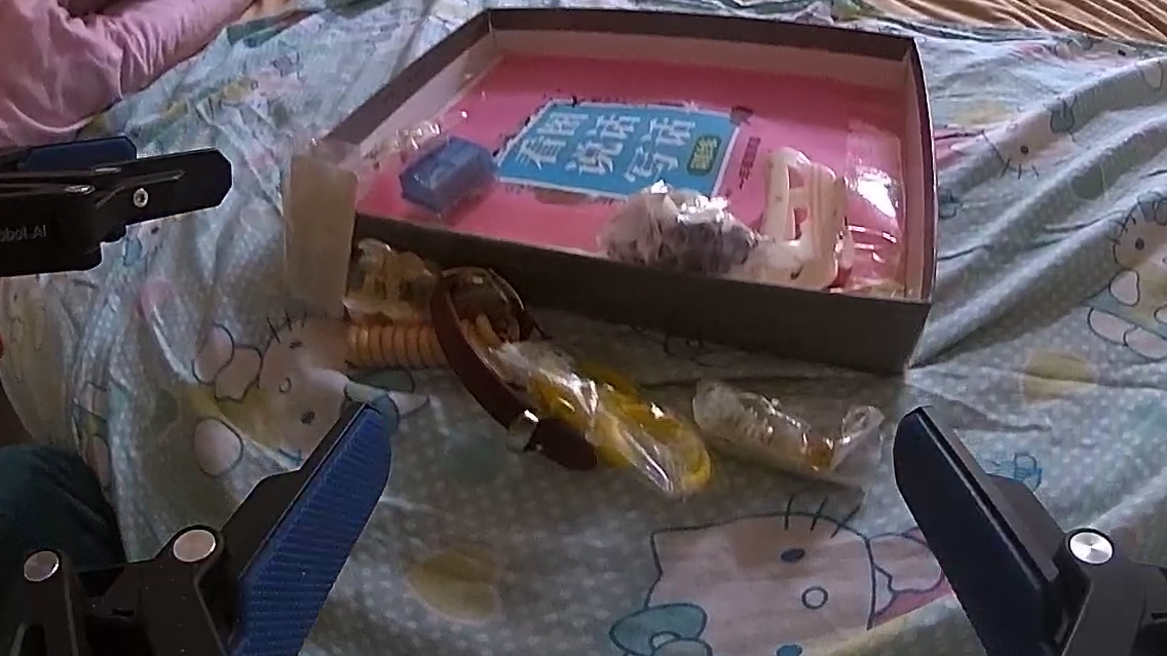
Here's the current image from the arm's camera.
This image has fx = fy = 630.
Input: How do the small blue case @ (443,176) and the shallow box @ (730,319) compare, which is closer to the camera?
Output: The shallow box is closer to the camera.
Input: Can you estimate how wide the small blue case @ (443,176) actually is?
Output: About 4.6 centimetres, judging by the image.
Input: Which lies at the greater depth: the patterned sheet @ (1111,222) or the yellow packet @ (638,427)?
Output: That's the patterned sheet.
